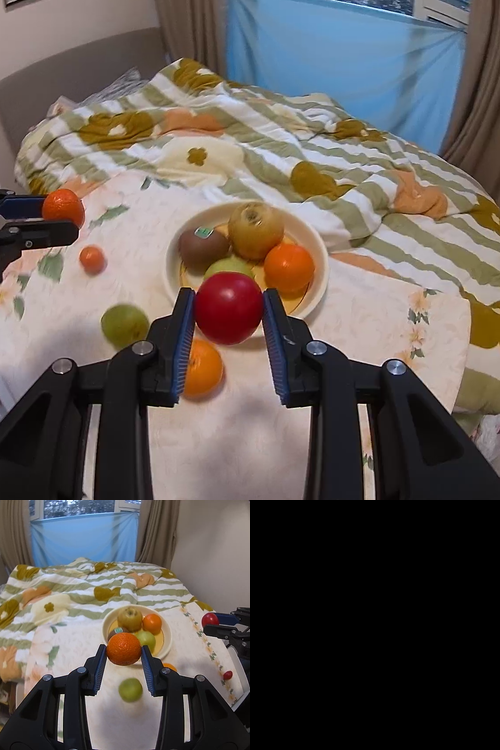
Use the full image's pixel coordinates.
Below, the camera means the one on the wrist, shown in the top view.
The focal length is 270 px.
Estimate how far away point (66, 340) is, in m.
0.271
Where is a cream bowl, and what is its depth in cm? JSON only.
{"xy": [318, 280], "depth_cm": 29.6}
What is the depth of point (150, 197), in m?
0.452
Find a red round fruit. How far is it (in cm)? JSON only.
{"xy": [228, 307], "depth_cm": 10.6}
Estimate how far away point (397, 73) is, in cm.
98.2
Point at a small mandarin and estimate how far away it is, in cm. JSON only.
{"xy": [93, 258], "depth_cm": 33.1}
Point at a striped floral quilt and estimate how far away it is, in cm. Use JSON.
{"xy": [271, 148], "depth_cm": 85.4}
